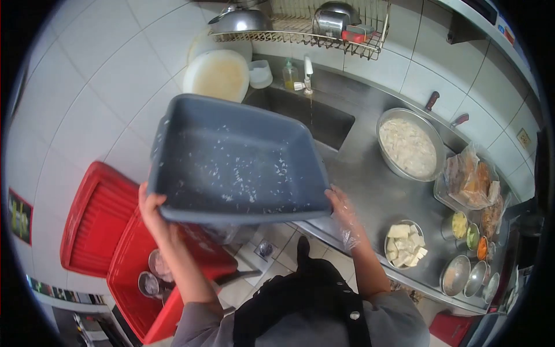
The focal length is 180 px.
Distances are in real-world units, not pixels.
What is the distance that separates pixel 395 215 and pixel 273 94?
1.021 meters

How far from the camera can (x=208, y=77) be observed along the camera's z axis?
682 mm

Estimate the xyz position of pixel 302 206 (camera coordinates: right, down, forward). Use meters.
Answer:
(0.084, 0.123, 0.597)

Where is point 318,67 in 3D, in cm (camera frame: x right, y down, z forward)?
(21.8, -56.0, 82.2)

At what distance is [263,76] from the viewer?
0.908 meters

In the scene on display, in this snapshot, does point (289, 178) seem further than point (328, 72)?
No

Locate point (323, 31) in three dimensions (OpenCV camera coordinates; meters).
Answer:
(0.125, -0.387, 0.366)

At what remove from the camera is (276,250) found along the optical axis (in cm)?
137.0

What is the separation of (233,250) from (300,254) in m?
0.548

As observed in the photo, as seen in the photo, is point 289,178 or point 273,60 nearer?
point 289,178

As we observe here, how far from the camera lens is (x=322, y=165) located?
573mm

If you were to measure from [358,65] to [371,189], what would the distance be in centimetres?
58.5

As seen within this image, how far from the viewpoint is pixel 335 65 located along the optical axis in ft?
2.447

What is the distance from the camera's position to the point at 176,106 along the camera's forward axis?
1.466 feet

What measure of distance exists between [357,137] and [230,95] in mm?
647

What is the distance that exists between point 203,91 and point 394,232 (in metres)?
0.947

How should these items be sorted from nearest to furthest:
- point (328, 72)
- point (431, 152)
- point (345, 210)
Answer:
point (345, 210), point (431, 152), point (328, 72)

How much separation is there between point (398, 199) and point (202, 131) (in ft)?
2.660

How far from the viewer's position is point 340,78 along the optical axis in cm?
78.4

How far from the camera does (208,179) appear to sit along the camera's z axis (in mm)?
502

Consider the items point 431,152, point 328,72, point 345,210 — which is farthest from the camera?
point 328,72

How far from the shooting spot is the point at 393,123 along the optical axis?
654 mm
